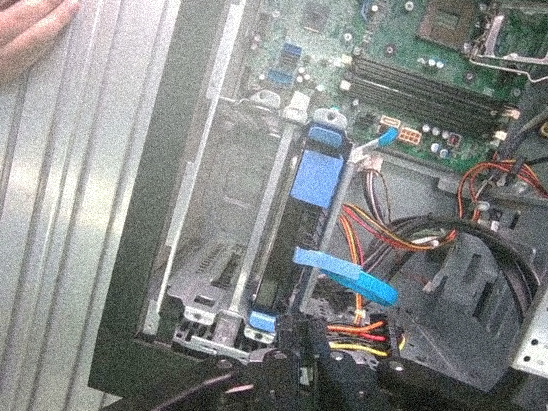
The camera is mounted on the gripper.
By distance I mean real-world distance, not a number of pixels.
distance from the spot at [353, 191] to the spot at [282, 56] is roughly 14.0 cm
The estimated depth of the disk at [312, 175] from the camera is 17.8 cm.
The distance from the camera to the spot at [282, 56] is 30.1 cm.
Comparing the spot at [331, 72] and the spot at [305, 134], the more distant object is the spot at [331, 72].
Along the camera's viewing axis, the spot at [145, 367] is 17.9 cm out.
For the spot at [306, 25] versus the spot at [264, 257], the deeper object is the spot at [306, 25].
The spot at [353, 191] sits 32.9 cm from the camera.
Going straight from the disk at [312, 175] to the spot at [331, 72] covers 16.9 cm.
